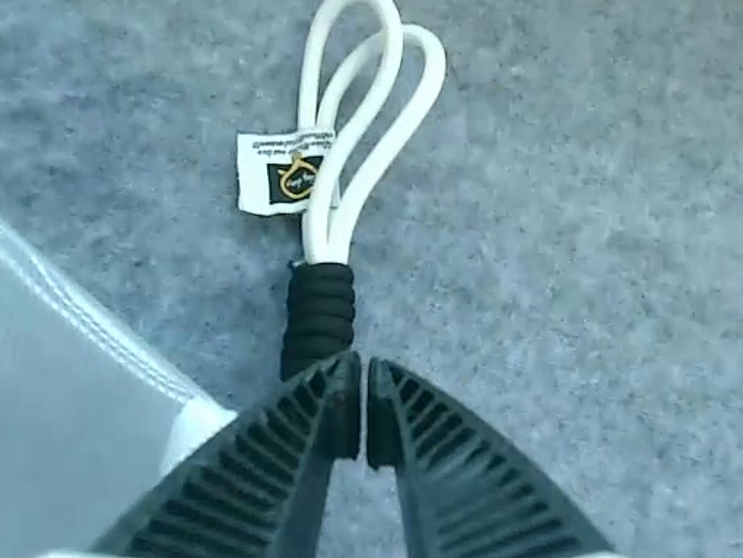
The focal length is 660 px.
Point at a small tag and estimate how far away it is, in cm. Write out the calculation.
Position in the image: (279, 165)
Opposite edges: (239, 174), (317, 171)
Apparent size = sqrt((317 - 239)^2 + (174 - 171)^2) = 78 px
Physical size: about 2.2 cm
Distance = focal length * physical size / apparent size = 660 * 2.2 / 78 = 18.6 cm
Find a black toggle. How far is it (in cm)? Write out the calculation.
Position in the image: (321, 295)
Opposite edges: (288, 319), (352, 325)
Apparent size = sqrt((352 - 288)^2 + (325 - 319)^2) = 64 px
Physical size: about 1.5 cm
Distance = focal length * physical size / apparent size = 660 * 1.5 / 64 = 15.5 cm
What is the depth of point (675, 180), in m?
0.214
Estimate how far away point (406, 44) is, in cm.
21.8
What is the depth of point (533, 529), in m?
0.082
